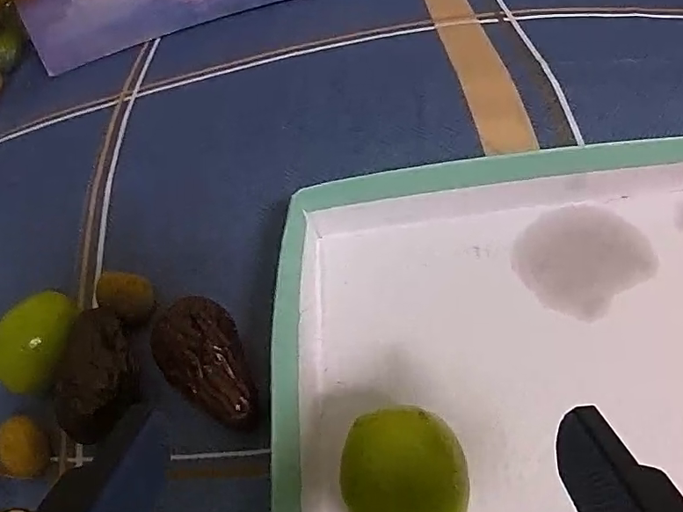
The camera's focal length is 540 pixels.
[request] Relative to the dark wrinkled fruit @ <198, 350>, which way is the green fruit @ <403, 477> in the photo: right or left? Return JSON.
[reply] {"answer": "right"}
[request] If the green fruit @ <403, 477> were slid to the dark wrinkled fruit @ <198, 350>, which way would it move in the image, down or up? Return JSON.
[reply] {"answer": "up"}
